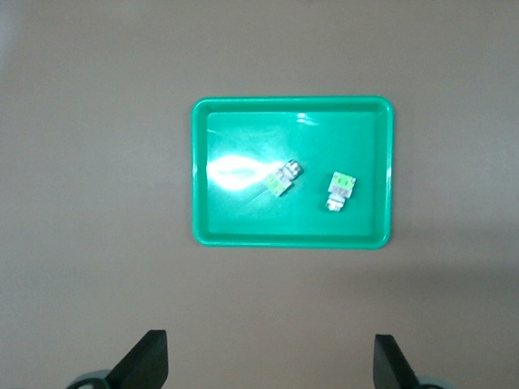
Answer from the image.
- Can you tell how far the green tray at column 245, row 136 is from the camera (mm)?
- Estimated at 614 mm.
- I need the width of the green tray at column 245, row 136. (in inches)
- 13.2 in, roughly.
